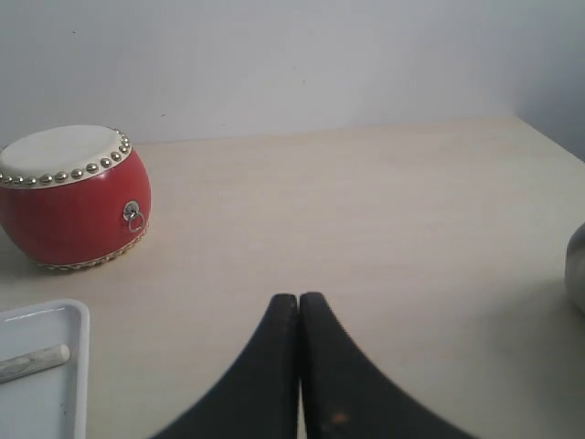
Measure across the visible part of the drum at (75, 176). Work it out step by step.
Real size ≈ 14.0 cm
Endpoints: (75, 125), (75, 269)
Apparent size = 269 − 125 = 144 px
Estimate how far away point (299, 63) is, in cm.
62.5
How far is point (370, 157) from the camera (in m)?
0.596
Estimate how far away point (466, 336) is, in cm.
34.5
